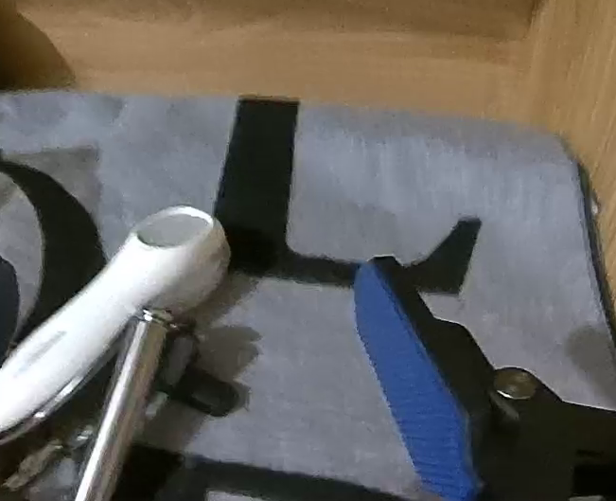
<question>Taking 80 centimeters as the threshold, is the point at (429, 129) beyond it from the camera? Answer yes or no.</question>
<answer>no</answer>
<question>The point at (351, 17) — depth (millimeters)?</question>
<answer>399 millimeters</answer>
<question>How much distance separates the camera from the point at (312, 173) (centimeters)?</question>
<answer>34.5 centimeters</answer>
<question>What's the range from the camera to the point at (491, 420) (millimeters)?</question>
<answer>77 millimeters</answer>
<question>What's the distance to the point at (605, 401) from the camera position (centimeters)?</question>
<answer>24.1 centimeters</answer>
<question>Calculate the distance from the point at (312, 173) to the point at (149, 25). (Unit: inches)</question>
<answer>7.1 inches</answer>
